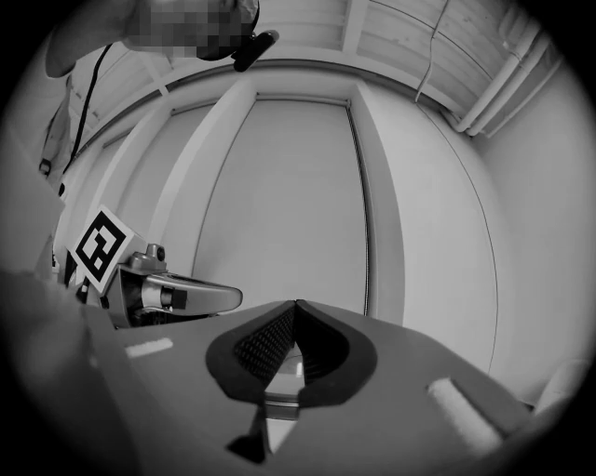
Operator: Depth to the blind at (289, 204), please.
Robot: 59 cm
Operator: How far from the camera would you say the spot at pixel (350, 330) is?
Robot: 6 cm
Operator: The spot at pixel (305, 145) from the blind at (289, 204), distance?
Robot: 38 cm
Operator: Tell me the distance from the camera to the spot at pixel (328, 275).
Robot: 52 cm
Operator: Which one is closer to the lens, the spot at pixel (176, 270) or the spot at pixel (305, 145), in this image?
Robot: The spot at pixel (176, 270)
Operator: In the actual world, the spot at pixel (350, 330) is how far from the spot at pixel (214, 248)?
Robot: 59 cm
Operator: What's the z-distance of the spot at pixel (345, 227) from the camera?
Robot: 58 cm
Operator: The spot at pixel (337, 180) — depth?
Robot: 64 cm
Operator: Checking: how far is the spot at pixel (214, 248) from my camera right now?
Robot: 52 cm
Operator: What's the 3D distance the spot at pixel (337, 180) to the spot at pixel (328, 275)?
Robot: 44 cm
